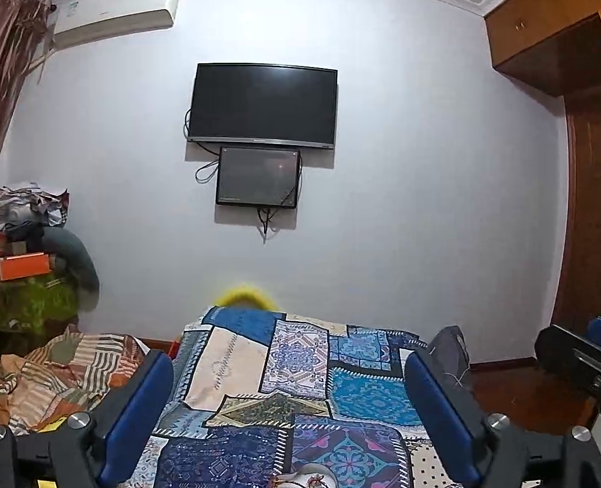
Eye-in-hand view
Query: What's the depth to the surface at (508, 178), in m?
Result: 1.72
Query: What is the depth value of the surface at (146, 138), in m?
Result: 1.54
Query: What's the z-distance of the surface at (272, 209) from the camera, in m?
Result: 1.64
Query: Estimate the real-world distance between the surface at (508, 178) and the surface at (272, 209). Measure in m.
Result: 1.48
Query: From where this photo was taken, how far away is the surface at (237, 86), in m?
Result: 1.48
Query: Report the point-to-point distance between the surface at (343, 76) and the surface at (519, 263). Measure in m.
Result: 1.59
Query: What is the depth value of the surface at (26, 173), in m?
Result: 1.47
